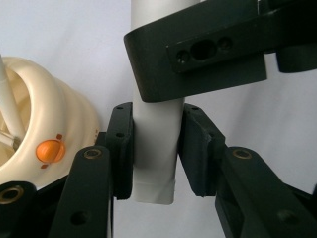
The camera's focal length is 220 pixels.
<question>Which is farther out, the cream holder at 54,113 or the spot at 184,188?</question>
<answer>The spot at 184,188</answer>
<question>Looking at this photo, what's the depth of the spot at 279,149 (m)?</question>
<answer>0.207 m</answer>
<question>So which is further, the spot at 314,149 or the spot at 68,20?</question>
<answer>The spot at 68,20</answer>
<question>Tell me the distance from the viewpoint to the spot at 11,227. Give it in m.</question>
<answer>0.046 m</answer>
<question>Tell me the distance from the viewpoint to the spot at 86,54. Give it in m.</question>
<answer>0.249 m</answer>
